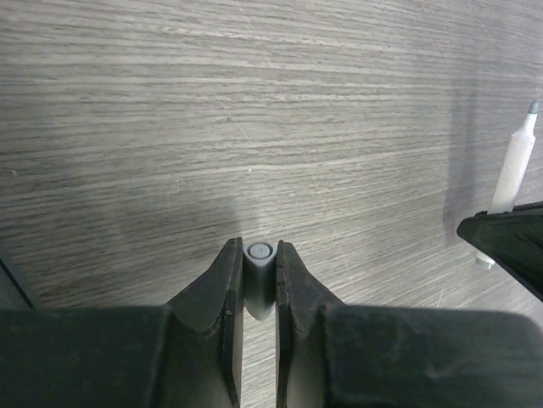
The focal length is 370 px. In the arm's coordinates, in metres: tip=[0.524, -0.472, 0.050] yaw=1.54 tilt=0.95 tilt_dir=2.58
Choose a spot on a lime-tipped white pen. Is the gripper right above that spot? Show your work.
Lime-tipped white pen: pixel (522, 140)
Going straight down, the gripper lands at: (233, 242)
Offset right in the picture ≈ 0.160 m
Offset up in the picture ≈ 0.050 m
Picture right, in the arm's axes = (cos(yaw), sin(yaw)) = (cos(1.54), sin(1.54)) = (0.031, 1.000)
Picture up, in the arm's axes = (-sin(yaw), cos(yaw)) = (-1.000, 0.031)
Move = offset right × picture right + offset up × picture up = 0.160 × (0.031, 1.000) + 0.050 × (-1.000, 0.031) = (-0.045, 0.162) m
Target = tip + move = (0.524, -0.472) + (-0.045, 0.162) = (0.479, -0.310) m
Length of the move = √((-0.045)² + 0.162²) = 0.168 m
Lined up (within 0.02 m)? 0.168 ≥ 0.02, so no
